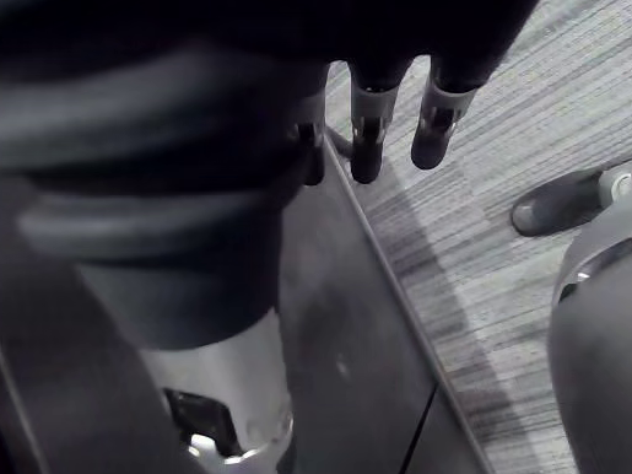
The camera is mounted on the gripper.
- Check whether the distance from the camera to the spot at (216,322) is below 0.03 m.
- nope
- Check whether the distance from the camera to the spot at (606,81) is below 1 m.
- yep
- Check whether the distance from the camera to the spot at (512,147) is below 1 m.
- yep
- Check whether the distance from the camera to the spot at (90,314) is below 0.07 m.
- nope
